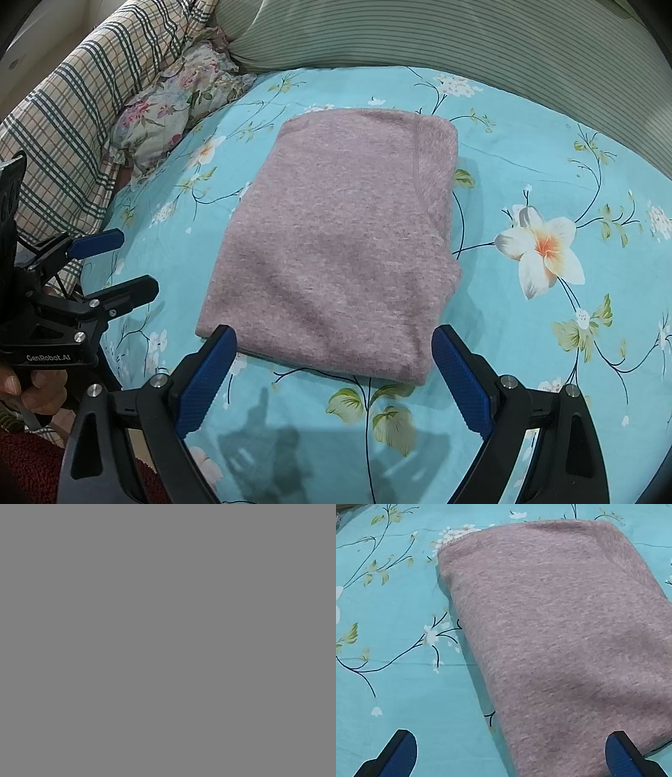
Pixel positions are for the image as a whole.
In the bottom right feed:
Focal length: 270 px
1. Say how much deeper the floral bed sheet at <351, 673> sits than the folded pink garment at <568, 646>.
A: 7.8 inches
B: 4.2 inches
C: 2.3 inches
C
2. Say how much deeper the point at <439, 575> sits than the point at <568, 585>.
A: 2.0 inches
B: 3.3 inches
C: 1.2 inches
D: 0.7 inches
B
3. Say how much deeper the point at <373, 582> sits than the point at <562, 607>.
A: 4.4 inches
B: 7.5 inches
A
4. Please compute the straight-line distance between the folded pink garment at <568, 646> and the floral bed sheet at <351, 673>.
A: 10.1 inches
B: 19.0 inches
A
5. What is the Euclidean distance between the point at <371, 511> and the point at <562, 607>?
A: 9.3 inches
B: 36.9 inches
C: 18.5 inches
C
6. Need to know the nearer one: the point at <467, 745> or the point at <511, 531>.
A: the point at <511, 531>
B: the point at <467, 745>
B
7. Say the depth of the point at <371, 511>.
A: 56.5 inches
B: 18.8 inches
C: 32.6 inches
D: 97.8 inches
B
